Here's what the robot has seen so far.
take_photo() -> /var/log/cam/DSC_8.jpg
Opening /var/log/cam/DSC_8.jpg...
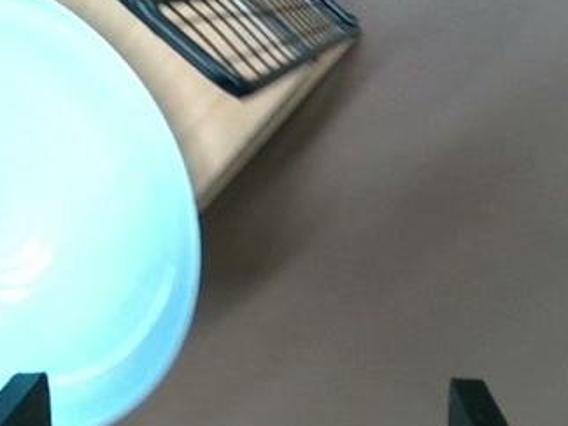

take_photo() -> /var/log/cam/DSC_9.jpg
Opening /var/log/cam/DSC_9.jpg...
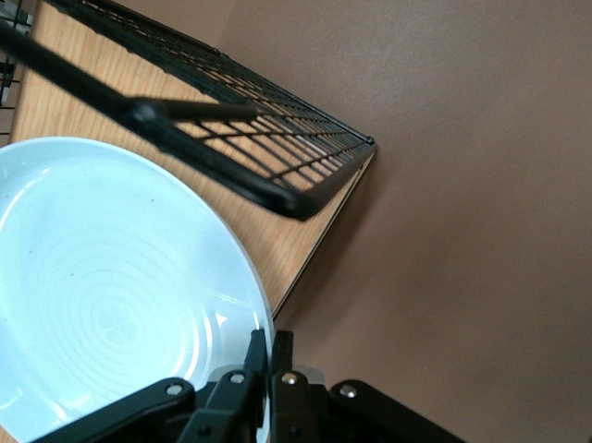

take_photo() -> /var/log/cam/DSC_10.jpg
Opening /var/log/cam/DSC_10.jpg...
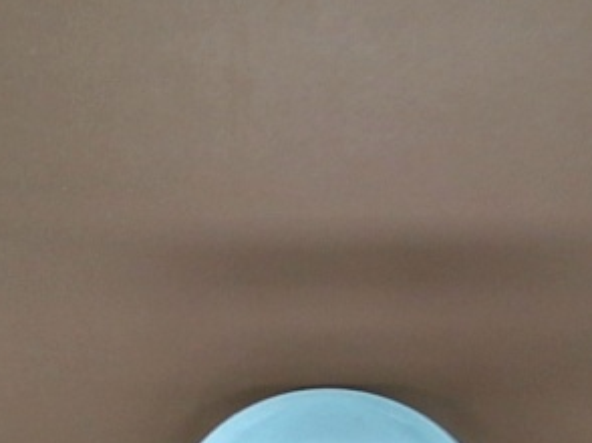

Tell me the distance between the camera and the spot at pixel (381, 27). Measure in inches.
16.0 inches.
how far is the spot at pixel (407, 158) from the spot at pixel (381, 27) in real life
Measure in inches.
2.7 inches.
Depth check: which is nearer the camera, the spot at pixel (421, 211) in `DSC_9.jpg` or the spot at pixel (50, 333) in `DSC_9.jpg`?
The spot at pixel (50, 333) in `DSC_9.jpg`.
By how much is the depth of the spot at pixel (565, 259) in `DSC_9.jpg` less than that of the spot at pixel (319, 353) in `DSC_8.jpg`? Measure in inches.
6.9 inches.
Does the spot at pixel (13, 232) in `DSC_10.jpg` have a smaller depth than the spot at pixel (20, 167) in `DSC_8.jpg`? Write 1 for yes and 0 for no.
0
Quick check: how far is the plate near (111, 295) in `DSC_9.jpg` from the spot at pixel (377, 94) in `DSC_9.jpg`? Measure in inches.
9.0 inches.
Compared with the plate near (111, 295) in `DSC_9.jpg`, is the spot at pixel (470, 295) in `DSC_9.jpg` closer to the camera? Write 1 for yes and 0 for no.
0
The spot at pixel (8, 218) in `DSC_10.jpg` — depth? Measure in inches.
17.0 inches.
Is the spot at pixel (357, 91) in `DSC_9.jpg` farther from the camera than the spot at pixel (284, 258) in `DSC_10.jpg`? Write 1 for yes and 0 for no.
0
